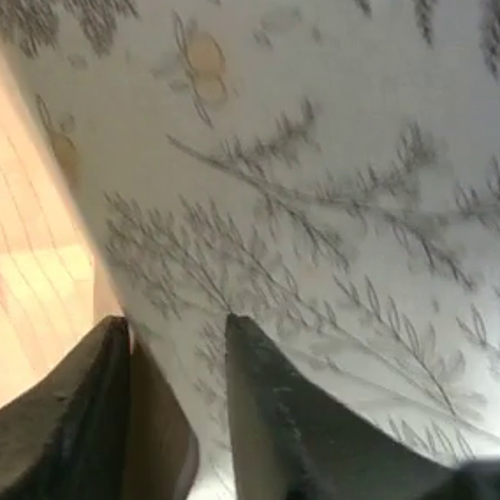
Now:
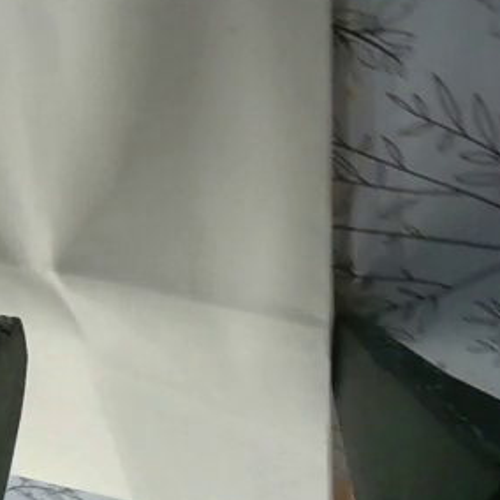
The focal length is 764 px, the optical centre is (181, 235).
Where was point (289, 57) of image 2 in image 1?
[273, 236]
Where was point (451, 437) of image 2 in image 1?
on the gripper
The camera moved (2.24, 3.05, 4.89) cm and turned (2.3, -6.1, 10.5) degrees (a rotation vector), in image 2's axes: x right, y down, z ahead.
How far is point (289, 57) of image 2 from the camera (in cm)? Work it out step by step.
In image 1: (273, 236)
Lens distortion: small
With the camera's turn undone = (273, 236) rotated by (-2.3, 6.1, -10.5) degrees = (358, 242)
Shift in y = 242 - 57 = 185 px
Pixels from centre = 242 - 235 = 7 px
Depth = (focal length · move down - pixels from centre · move ahead) / shift = (764 · 3.05 - 7 · 4.89) / 185 = (2330.2 - 34.23) / 185 = 2295.97 / 185 = 12.4 cm
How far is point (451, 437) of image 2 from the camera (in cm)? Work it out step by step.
In image 1: it moves with the camera, so can't triangulate
Estimated depth ≈ 8.5 cm
